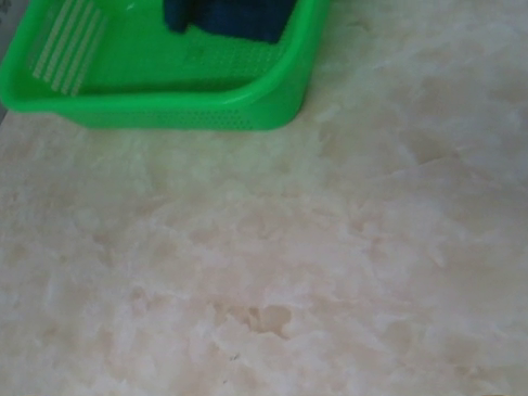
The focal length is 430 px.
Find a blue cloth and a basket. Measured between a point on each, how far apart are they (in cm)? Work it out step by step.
Blue cloth: at (256, 15), depth ≈ 47.1 cm
Basket: at (94, 59), depth ≈ 56.6 cm
Offset in the image plane ≈ 21.7 cm
Depth offset = 56.6 - 47.1 = 9.5 cm
Total distance = √(offset in the image plane² + depth offset²) = √(21.7² + 9.5²) = 23.7 cm
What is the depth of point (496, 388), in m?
0.288
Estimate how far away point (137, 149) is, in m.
0.497
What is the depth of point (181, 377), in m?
0.382
